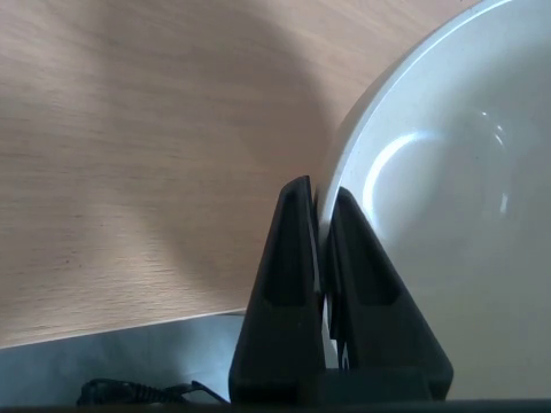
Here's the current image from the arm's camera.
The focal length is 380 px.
### Next: the surface at (519,33) or the surface at (538,289), which is closer to the camera? Answer in a sentence.
The surface at (519,33) is in front.

### Next: the surface at (84,361) or the surface at (532,153), which is closer to the camera? Answer in a sentence.
The surface at (532,153) is in front.

### How far off is the surface at (484,174) from the surface at (519,33)? No need to be exact. Tell me briefly.
Around 69 mm, point to point.

### Estimate, in the real 3D scene, the distance from the surface at (532,153) to the surface at (538,289). No need to be exact. Answer in a sentence.
They're about 68 mm apart.

### Range to the surface at (484,174)? No need to be exact. Answer in a sentence.
The surface at (484,174) sits about 187 mm away.

### Give me the depth of the surface at (457,94). No need to be exact. Answer in a sentence.
I'd say 166 mm.

